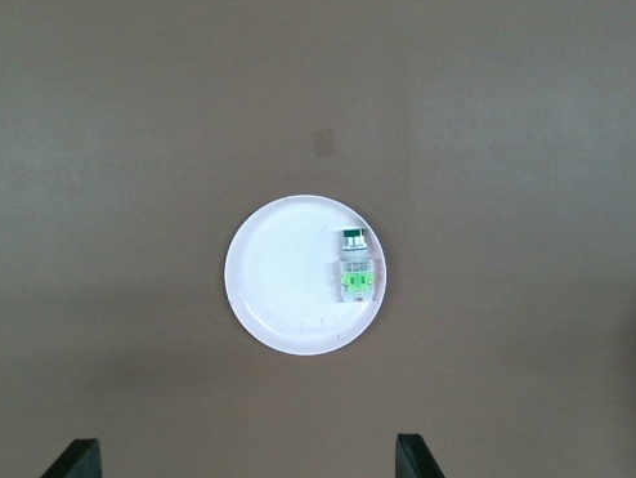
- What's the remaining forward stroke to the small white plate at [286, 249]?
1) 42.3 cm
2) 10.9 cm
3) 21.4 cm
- 1
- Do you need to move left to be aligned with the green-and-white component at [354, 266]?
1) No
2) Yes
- 1
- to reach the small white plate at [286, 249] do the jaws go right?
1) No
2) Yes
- 2
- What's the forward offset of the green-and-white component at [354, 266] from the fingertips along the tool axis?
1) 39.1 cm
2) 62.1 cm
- 1
